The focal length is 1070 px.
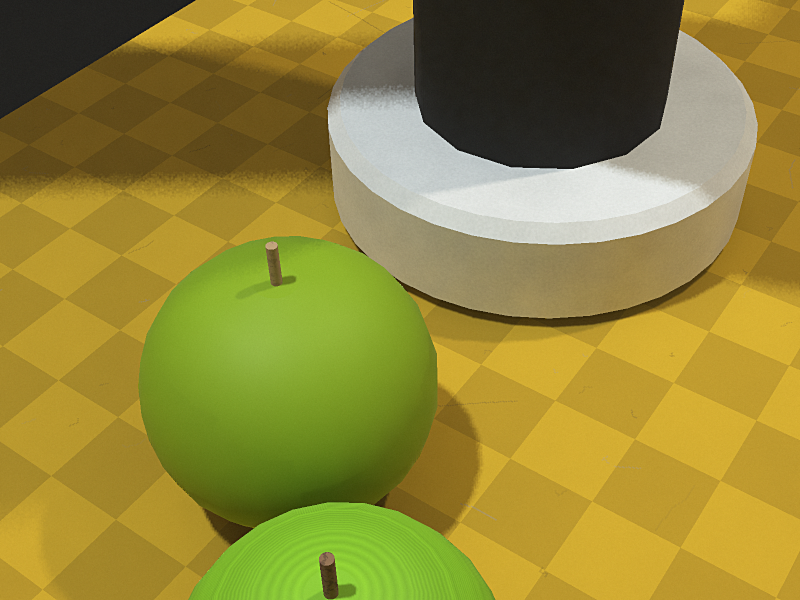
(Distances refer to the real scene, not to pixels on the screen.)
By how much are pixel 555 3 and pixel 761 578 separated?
143 millimetres

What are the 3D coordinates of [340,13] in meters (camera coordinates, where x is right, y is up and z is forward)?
(-0.024, 0.114, 0.428)

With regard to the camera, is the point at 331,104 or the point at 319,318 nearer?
the point at 319,318

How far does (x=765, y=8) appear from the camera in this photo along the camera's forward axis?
1.390 ft

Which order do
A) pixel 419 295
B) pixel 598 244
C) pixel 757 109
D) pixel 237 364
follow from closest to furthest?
pixel 237 364, pixel 598 244, pixel 419 295, pixel 757 109

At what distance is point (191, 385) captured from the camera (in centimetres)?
21.7

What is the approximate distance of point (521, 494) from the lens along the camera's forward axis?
260mm

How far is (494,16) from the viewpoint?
0.878ft

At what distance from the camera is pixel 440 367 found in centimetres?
29.0

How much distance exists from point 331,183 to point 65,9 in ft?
5.633

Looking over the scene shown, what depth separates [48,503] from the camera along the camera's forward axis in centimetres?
26.1

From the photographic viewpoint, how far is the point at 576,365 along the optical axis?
11.40 inches

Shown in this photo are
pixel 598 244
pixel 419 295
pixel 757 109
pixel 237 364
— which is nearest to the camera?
pixel 237 364

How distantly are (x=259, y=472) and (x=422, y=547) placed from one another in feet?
0.144

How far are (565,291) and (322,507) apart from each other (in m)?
0.117

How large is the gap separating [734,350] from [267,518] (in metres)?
0.140

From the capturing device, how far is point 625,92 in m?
0.283

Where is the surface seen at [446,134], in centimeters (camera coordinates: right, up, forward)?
(1.3, 4.7, 30.4)

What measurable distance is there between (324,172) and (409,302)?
126 millimetres

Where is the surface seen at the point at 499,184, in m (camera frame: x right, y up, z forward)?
(0.027, 0.031, 0.290)

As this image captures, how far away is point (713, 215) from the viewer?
0.294 m

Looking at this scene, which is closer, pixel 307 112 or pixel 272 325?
pixel 272 325
